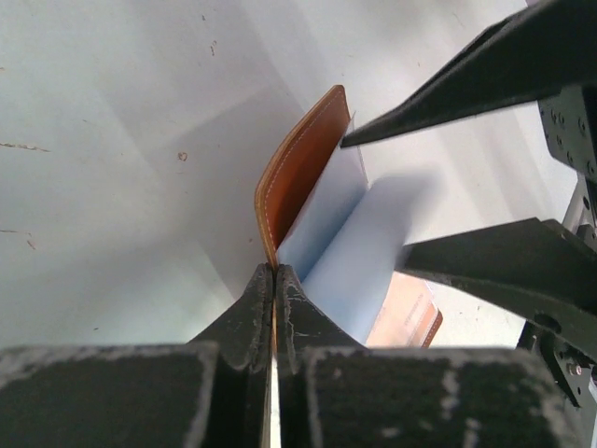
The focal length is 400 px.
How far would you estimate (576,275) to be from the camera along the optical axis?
0.137 metres

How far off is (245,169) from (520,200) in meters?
0.295

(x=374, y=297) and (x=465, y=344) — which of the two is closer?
(x=374, y=297)

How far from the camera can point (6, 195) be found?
0.404 feet

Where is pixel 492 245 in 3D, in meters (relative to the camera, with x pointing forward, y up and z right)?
(0.173, -0.009, 0.081)

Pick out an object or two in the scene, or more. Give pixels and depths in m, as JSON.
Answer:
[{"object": "cover", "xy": [307, 159], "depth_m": 0.153}]

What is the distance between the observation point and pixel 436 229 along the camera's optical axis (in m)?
0.277

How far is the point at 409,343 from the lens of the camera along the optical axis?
9.00 inches

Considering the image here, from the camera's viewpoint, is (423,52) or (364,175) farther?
(423,52)

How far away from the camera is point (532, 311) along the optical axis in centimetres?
14.3

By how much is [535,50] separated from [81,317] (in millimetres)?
153

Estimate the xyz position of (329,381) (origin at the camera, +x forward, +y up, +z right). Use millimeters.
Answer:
(32, -13, 2)

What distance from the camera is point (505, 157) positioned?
1.216 feet

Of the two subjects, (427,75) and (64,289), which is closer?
(64,289)

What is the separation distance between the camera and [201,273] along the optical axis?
161 millimetres

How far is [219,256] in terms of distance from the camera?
16.8 centimetres

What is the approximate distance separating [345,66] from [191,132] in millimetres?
120

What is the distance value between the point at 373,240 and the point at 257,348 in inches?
4.81
